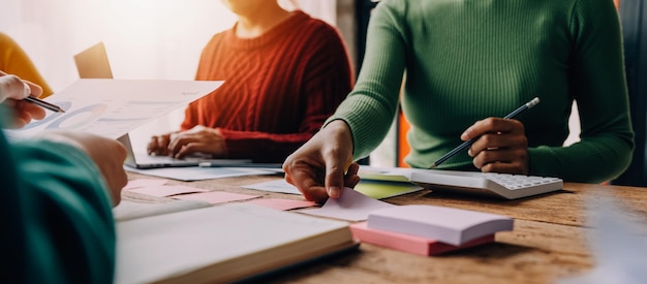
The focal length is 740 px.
<question>Identify whichever of the laptop at 174,162 and the paper with chart lies farther from the camera. Use a full sentence.</question>
<answer>Between the laptop at 174,162 and the paper with chart, the one lying at greater depth is the laptop.</answer>
<question>Determine whether the surface at 229,85 or the surface at 17,214 is closer to the camera. Use a full sentence.</question>
<answer>Between the surface at 229,85 and the surface at 17,214, the one that comes first in depth is the surface at 17,214.</answer>
<question>Estimate the distance from the camera to the surface at 9,170. Use a full sentence.</question>
<answer>The surface at 9,170 is at a depth of 45.4 cm.</answer>
<question>So how far away from us is the surface at 82,188 in this picture? Use a full sentence.</question>
<answer>The z-distance from the camera to the surface at 82,188 is 50.1 cm.</answer>
<question>Taking depth into account, what's the distance between the laptop at 174,162 and the paper with chart at 115,105? Use a full sentence.</question>
<answer>The straight-line distance between the laptop at 174,162 and the paper with chart at 115,105 is 21.2 cm.</answer>
